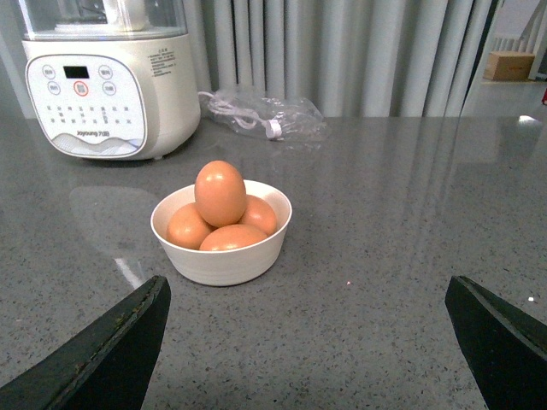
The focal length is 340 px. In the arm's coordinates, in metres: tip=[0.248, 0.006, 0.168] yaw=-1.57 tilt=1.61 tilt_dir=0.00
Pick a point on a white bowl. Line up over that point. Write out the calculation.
White bowl: at (218, 267)
Spot straight below the gripper: below the picture
Offset right in the picture ≈ -0.051 m
Offset up in the picture ≈ 0.121 m
Picture right, in the arm's axes = (cos(yaw), sin(yaw)) = (cos(-1.57), sin(-1.57)) = (0.001, -1.000)
Picture up, in the arm's axes = (-sin(yaw), cos(yaw)) = (1.000, 0.001)
Move = offset right × picture right + offset up × picture up = -0.051 × (0.001, -1.000) + 0.121 × (1.000, 0.001) = (0.121, 0.051) m
Target = tip + move = (0.248, 0.006) + (0.121, 0.051) = (0.369, 0.057) m
Length of the move = √(0.121² + 0.051²) = 0.131 m
Already lined up (within 0.02 m)? 0.131 ≥ 0.02, so no
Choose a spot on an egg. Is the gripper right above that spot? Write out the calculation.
Egg: at (220, 193)
Spot straight below the gripper: below the picture
Offset right in the picture ≈ -0.050 m
Offset up in the picture ≈ 0.160 m
Picture right, in the arm's axes = (cos(yaw), sin(yaw)) = (cos(-1.57), sin(-1.57)) = (0.001, -1.000)
Picture up, in the arm's axes = (-sin(yaw), cos(yaw)) = (1.000, 0.001)
Move = offset right × picture right + offset up × picture up = -0.050 × (0.001, -1.000) + 0.160 × (1.000, 0.001) = (0.160, 0.050) m
Target = tip + move = (0.248, 0.006) + (0.160, 0.050) = (0.408, 0.056) m
Length of the move = √(0.160² + 0.050²) = 0.168 m
Lined up (within 0.02 m)? 0.168 ≥ 0.02, so no
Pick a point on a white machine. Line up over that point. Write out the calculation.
White machine: at (107, 81)
Spot straight below the gripper: below the picture
Offset right in the picture ≈ -0.208 m
Offset up in the picture ≈ 0.350 m
Picture right, in the arm's axes = (cos(yaw), sin(yaw)) = (cos(-1.57), sin(-1.57)) = (0.001, -1.000)
Picture up, in the arm's axes = (-sin(yaw), cos(yaw)) = (1.000, 0.001)
Move = offset right × picture right + offset up × picture up = -0.208 × (0.001, -1.000) + 0.350 × (1.000, 0.001) = (0.350, 0.208) m
Target = tip + move = (0.248, 0.006) + (0.350, 0.208) = (0.598, 0.214) m
Length of the move = √(0.350² + 0.208²) = 0.407 m
Already lined up (within 0.02 m)? 0.407 ≥ 0.02, so no
